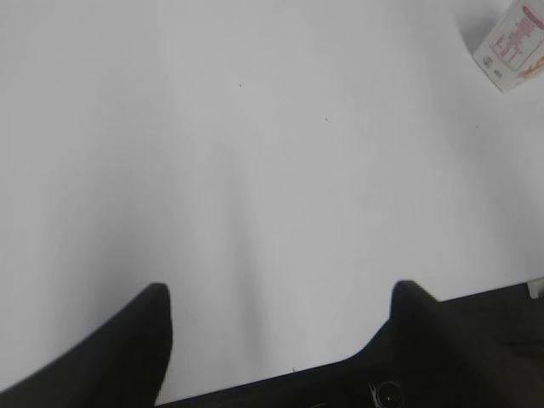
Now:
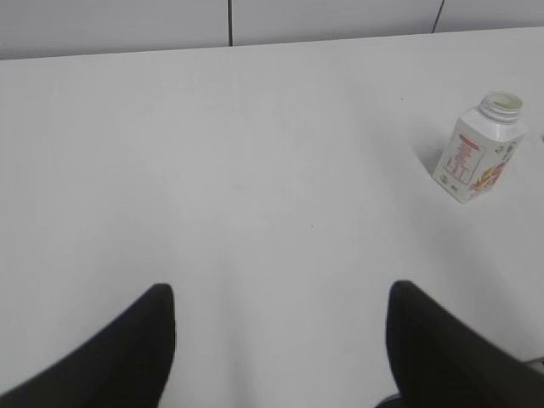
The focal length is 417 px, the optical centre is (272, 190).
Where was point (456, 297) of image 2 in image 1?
[483, 209]
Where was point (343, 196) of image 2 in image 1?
[363, 83]
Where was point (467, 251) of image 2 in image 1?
[503, 153]
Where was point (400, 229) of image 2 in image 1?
[428, 125]
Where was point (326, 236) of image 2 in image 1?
[340, 135]
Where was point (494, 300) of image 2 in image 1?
[525, 212]
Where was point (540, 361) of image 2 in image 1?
out of view
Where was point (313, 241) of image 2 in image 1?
[324, 141]
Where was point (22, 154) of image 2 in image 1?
out of view
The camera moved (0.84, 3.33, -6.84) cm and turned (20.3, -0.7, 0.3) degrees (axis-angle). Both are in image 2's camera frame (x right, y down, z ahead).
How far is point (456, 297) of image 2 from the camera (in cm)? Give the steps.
Same point in image 1: (483, 209)
Lens distortion: small
Without the rotation = (483, 209) rotated by (-20.3, 0.7, -0.3) degrees = (508, 366)
Parallax in y = 366 - 297 = 69 px
Pixels from centre = 366 - 190 = 176 px
Depth = (focal length * move down - pixels from centre * move ahead) / parallax = (417 * 3.33 - 176 * (-6.84)) / 69 = (1388.61 - (-1203.84)) / 69 = 2592.45 / 69 = 37.6 cm
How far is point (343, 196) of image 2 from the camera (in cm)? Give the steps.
Same point in image 1: (363, 83)
Lens distortion: small
Without the rotation = (363, 83) rotated by (-20.3, 0.7, -0.3) degrees = (366, 233)
Parallax in y = 233 - 196 = 37 px
Pixels from centre = 233 - 190 = 43 px
Depth = (focal length * move down - pixels from centre * move ahead) / parallax = (417 * 3.33 - 43 * (-6.84)) / 37 = (1388.61 - (-294.12)) / 37 = 1682.73 / 37 = 45.5 cm
